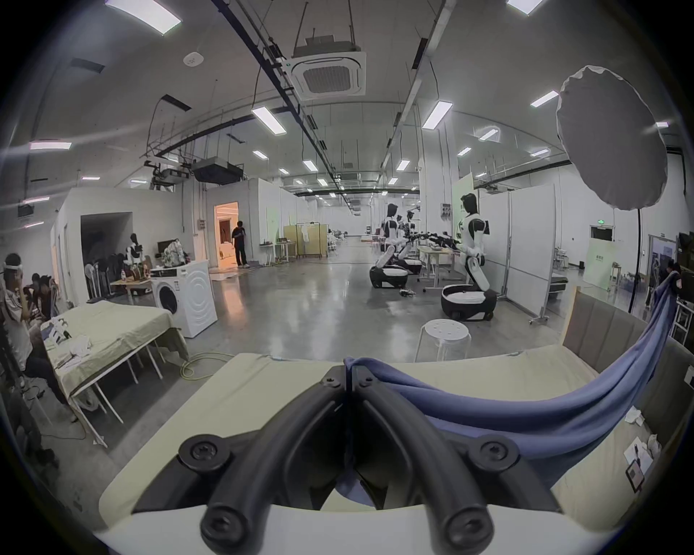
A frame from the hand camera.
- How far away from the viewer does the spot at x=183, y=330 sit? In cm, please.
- approximately 186 centimeters
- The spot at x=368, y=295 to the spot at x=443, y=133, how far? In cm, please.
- approximately 529 centimeters
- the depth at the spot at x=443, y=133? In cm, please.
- approximately 463 centimeters
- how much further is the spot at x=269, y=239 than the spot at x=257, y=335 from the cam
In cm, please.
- approximately 478 centimeters
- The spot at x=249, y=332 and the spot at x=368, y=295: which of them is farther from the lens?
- the spot at x=368, y=295
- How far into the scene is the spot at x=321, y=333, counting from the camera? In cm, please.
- approximately 223 centimeters
